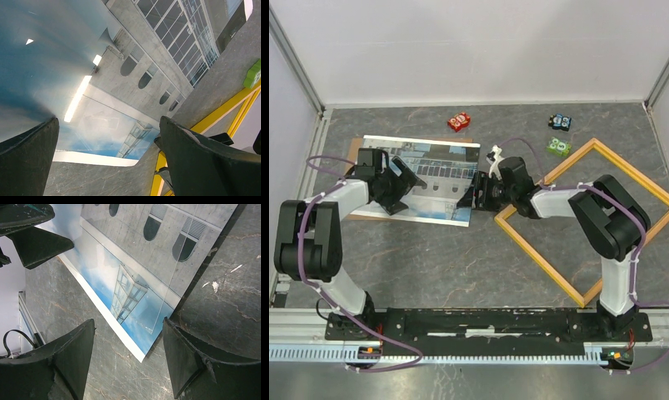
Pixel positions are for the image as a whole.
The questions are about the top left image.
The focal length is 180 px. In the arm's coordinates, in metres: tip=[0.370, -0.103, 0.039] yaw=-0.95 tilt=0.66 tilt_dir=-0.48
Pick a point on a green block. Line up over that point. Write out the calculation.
Green block: pixel (255, 72)
Where the gripper would land: (92, 105)
Offset right in the picture: about 0.431 m
Offset up in the picture: about -0.083 m, ignoring height (the point only appears above the landing spot because of the viewpoint)
Picture right, in the arm's axes = (cos(yaw), sin(yaw)) = (cos(-0.95), sin(-0.95)) = (0.582, -0.813)
Picture up, in the arm's axes = (-sin(yaw), cos(yaw)) = (0.813, 0.582)
Move = offset right * picture right + offset up * picture up = 0.431 * (0.582, -0.813) + (-0.083) * (0.813, 0.582) = (0.183, -0.399) m
New position = tip + move = (0.370, -0.103) + (0.183, -0.399) = (0.553, -0.502) m
Distance to move = sqrt(0.183^2 + (-0.399)^2) = 0.439 m
Lined up before moving (within 0.02 m)? 0.439 >= 0.02, so no
